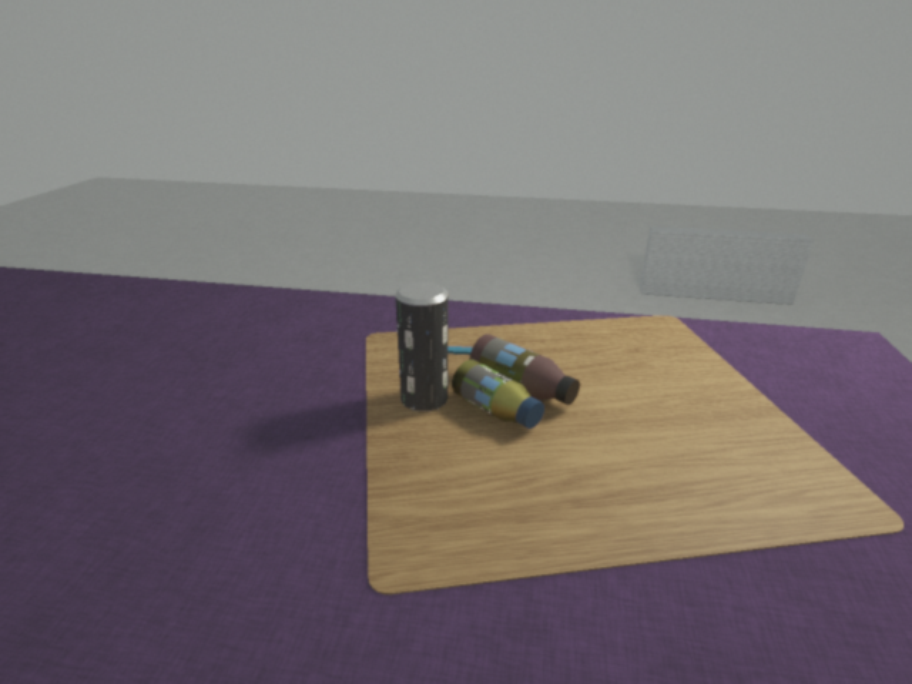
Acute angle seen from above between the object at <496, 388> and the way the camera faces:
44 degrees
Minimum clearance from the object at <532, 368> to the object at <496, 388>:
0.005 m
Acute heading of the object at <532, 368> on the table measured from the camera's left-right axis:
42 degrees
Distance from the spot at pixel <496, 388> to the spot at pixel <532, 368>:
0.052 m
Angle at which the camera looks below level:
29 degrees
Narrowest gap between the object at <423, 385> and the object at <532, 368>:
0.043 m
